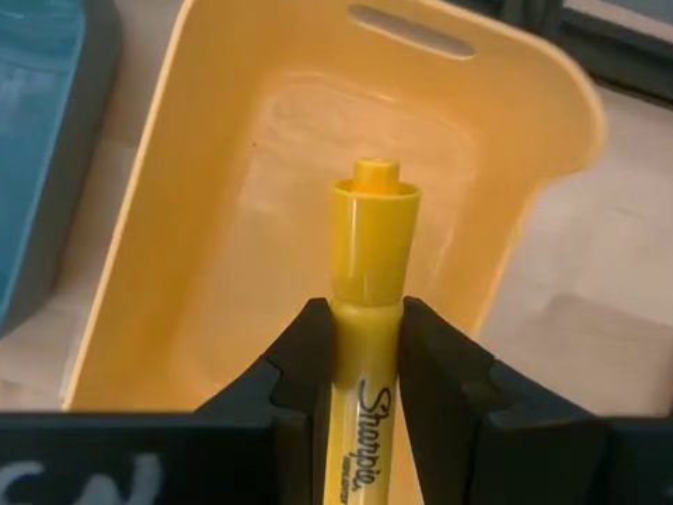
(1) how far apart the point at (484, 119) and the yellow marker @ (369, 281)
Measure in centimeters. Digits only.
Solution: 14.5
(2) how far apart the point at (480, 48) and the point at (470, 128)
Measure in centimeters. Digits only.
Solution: 5.7
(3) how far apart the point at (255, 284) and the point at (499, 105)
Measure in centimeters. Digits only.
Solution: 14.0
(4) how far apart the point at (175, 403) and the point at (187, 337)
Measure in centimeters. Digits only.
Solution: 3.4
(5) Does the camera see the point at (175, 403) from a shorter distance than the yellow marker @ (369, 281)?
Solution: no
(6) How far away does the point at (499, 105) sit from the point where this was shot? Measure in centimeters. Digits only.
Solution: 19.0
